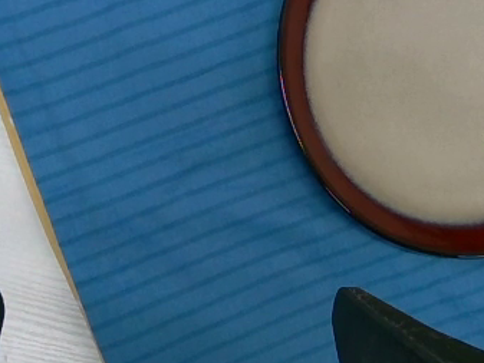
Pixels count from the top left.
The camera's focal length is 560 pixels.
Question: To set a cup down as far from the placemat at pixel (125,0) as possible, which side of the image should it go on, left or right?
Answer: right

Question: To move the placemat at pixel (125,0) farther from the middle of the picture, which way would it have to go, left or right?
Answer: left

